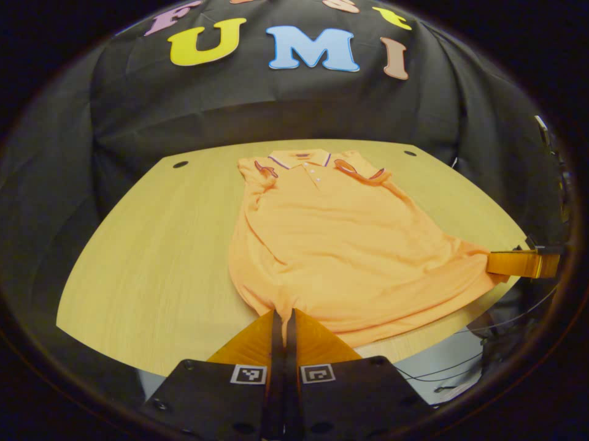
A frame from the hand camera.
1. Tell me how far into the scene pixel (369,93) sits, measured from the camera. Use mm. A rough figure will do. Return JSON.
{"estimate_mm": 633}
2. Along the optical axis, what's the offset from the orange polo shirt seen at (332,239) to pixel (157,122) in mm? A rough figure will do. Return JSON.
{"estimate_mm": 294}
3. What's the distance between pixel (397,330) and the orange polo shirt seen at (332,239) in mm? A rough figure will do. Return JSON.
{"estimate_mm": 186}
